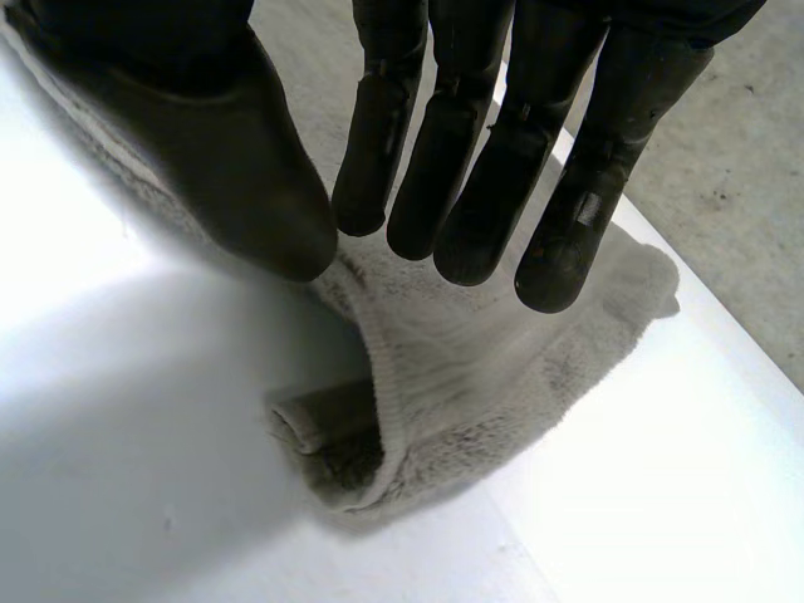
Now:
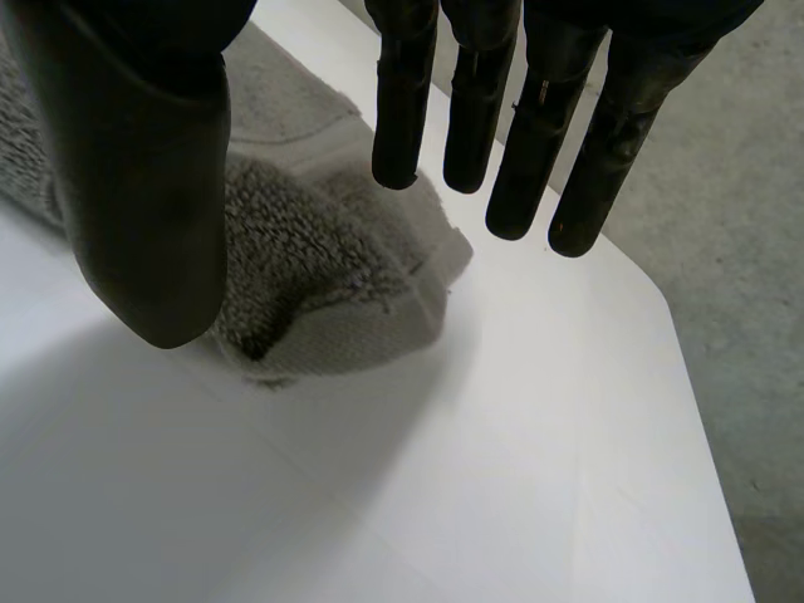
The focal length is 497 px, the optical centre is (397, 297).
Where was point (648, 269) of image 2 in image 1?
out of view
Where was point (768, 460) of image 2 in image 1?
out of view
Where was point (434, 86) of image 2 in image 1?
[698, 279]
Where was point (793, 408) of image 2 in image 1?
out of view
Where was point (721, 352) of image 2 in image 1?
out of view
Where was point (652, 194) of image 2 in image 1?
out of view
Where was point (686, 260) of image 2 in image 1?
out of view
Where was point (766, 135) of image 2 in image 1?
out of view
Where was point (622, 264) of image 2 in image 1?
out of view
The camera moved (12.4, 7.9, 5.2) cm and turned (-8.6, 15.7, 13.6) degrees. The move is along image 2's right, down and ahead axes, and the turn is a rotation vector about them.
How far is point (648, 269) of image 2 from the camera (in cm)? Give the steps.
Match in image 1: out of view, so can't triangulate
Depth: about 61.9 cm
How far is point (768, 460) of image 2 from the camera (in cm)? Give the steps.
Match in image 1: out of view, so can't triangulate
Depth: about 66.9 cm
